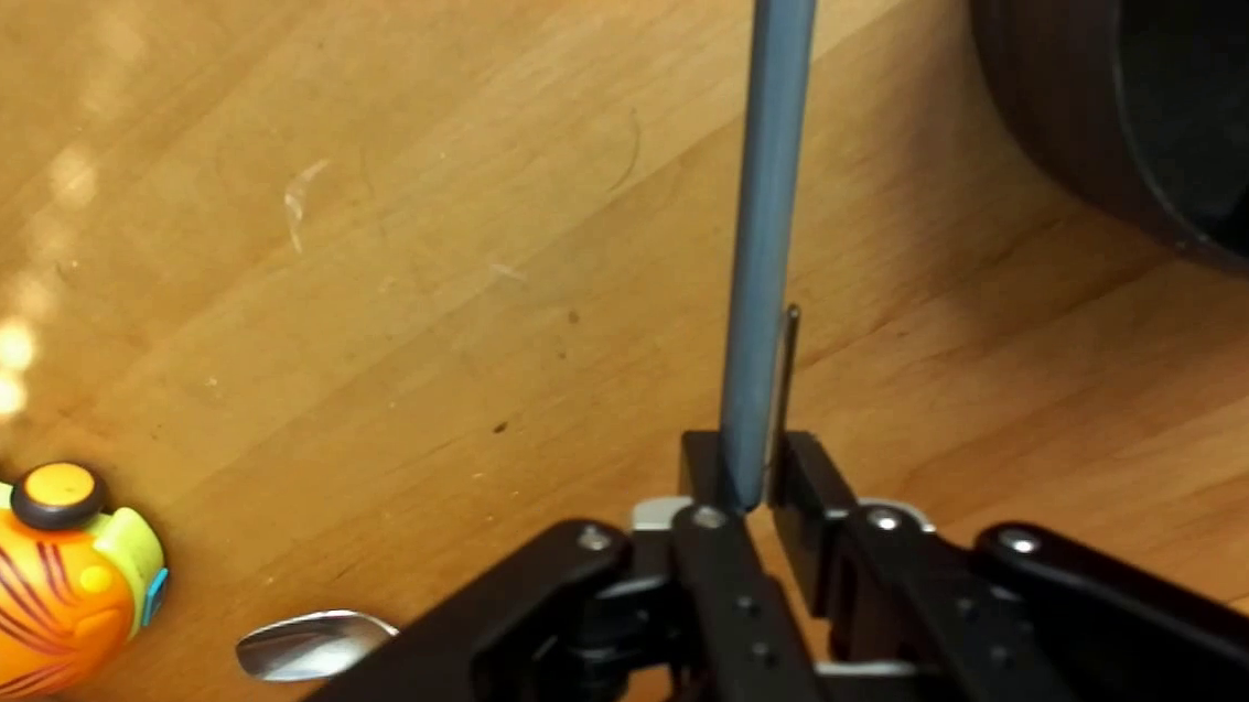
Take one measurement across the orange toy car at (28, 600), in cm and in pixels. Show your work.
True size ≈ 8.8 cm
Edge pixels: (28, 473), (28, 695)
Size in pixels = 695 - 473 = 222 px
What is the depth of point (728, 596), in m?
0.100
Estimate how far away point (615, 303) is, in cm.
26.6
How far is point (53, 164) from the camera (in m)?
0.249
